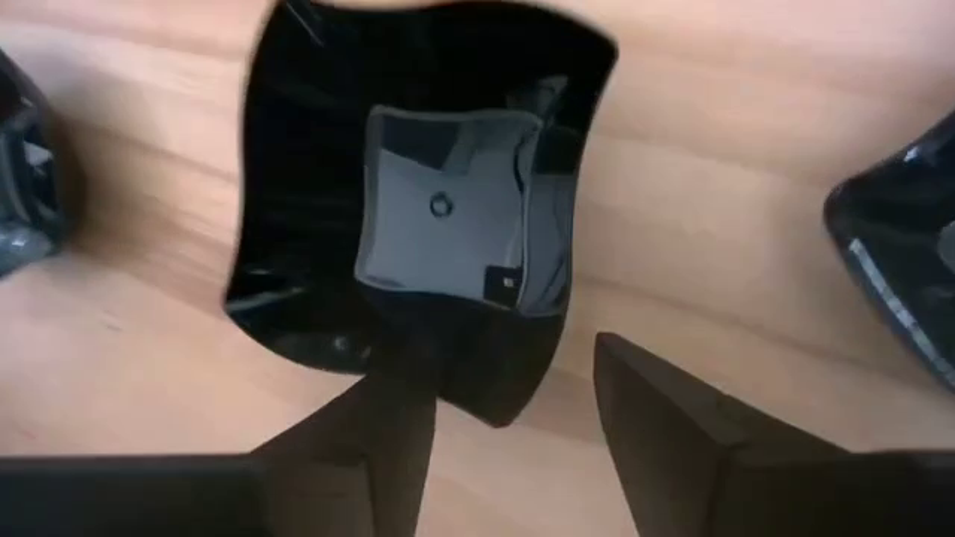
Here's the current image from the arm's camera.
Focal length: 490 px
**Question:** In the wrist view, how should the gripper be shifted to sit in line with the glossy black teardrop mini plate at (420, 106)?
**Answer:** 2.5 cm to the left / 5.2 cm up

**Question:** remaining TCP advance to the glossy black teardrop mini plate at (420, 106)?
**Answer:** roughly 3.7 cm

